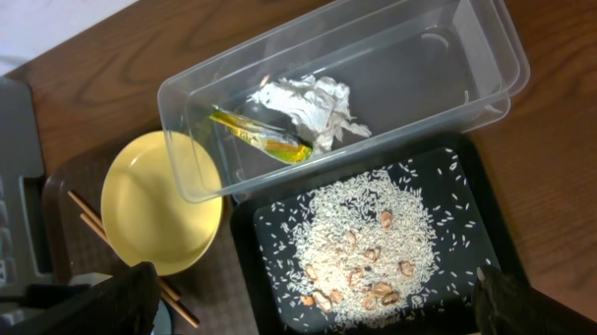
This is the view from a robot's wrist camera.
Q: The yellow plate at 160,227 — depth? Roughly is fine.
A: 43 cm
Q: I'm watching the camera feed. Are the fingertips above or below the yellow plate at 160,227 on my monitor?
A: Below
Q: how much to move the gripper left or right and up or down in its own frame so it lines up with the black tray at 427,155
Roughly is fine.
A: Right 12 cm, down 5 cm
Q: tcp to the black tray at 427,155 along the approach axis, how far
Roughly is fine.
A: 25 cm
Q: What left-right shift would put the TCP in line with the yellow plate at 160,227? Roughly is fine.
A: Left 21 cm
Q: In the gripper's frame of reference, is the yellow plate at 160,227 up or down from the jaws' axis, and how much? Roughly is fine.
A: Down 17 cm
